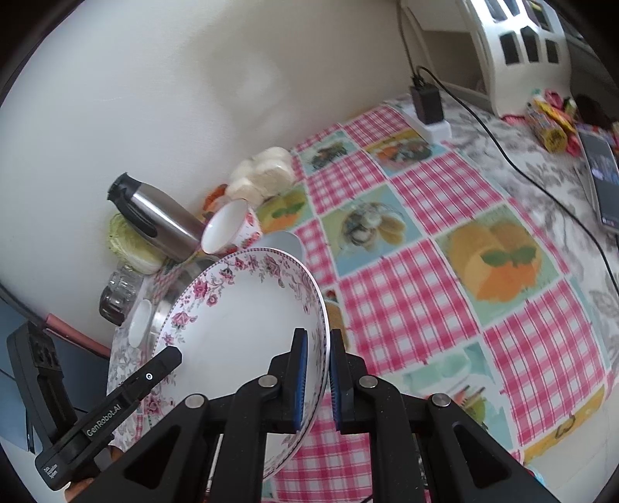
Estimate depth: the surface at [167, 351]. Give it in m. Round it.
0.17 metres
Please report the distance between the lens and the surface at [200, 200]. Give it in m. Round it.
0.64 metres
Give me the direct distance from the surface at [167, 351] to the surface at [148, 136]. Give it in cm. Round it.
61 centimetres
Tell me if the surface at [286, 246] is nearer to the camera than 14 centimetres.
no
